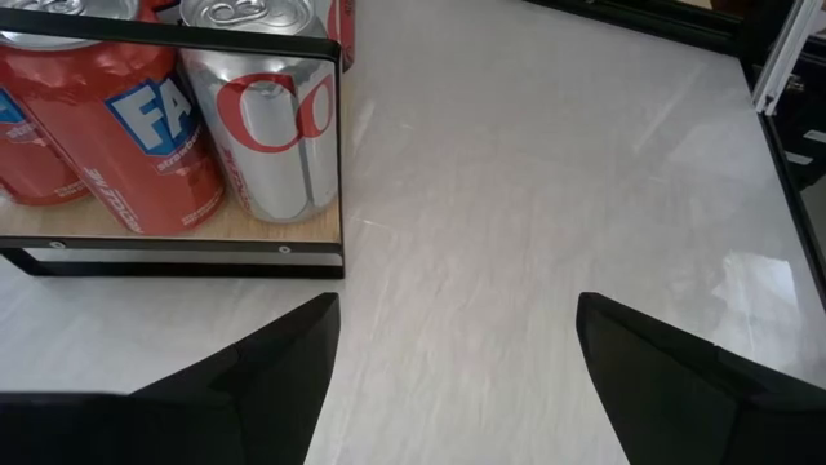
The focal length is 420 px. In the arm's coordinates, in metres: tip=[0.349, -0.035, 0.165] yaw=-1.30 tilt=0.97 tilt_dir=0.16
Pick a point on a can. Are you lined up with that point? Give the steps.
Can: pixel (96, 88)
Going straight down, the gripper lands at: (391, 432)
Error right in the image ≈ -0.130 m
Error up in the image ≈ 0.089 m
Image right, in the arm's axes = (cos(yaw), sin(yaw)) = (cos(-1.30), sin(-1.30)) = (0.267, -0.964)
Image up, in the arm's axes = (-sin(yaw), cos(yaw)) = (0.964, 0.267)
Move = error right × image right + error up × image up = -0.130 × (0.267, -0.964) + 0.089 × (0.964, 0.267) = (0.051, 0.149) m
Goal = tip + move = (0.349, -0.035) + (0.051, 0.149) = (0.400, 0.114) m
Distance to move = √(0.051² + 0.149²) = 0.157 m
Lined up (within 0.02 m)? 0.157 ≥ 0.02, so no
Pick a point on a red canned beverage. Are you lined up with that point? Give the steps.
Red canned beverage: pixel (39, 180)
Going straight down, the gripper lands at: (391, 432)
Error right in the image ≈ -0.200 m
Error up in the image ≈ 0.105 m
Image right, in the arm's axes = (cos(yaw), sin(yaw)) = (cos(-1.30), sin(-1.30)) = (0.267, -0.964)
Image up, in the arm's axes = (-sin(yaw), cos(yaw)) = (0.964, 0.267)
Move = error right × image right + error up × image up = -0.200 × (0.267, -0.964) + 0.105 × (0.964, 0.267) = (0.048, 0.221) m
Goal = tip + move = (0.349, -0.035) + (0.048, 0.221) = (0.397, 0.186) m
Distance to move = √(0.048² + 0.221²) = 0.226 m
Lined up (within 0.02 m)? 0.226 ≥ 0.02, so no
